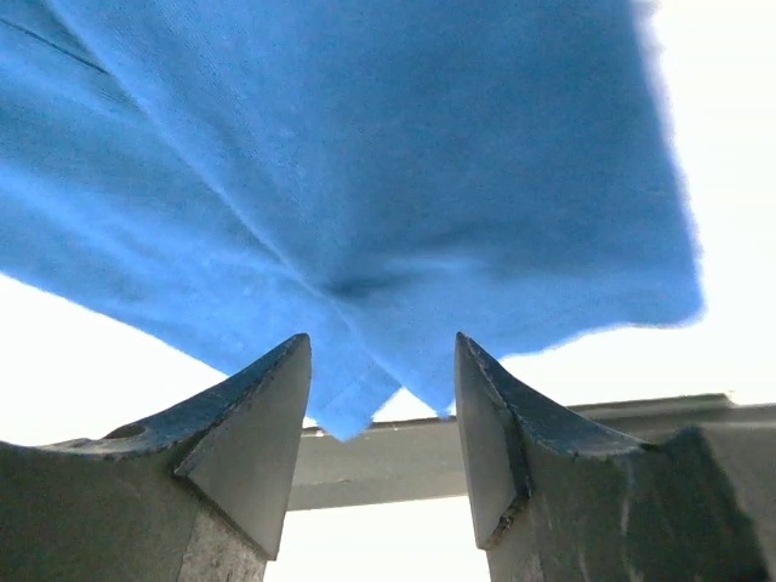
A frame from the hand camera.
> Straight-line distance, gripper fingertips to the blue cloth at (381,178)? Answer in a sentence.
Distance is 5.3 centimetres.
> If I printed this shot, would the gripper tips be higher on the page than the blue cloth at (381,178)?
No.
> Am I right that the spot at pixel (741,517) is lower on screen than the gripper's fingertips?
Yes.
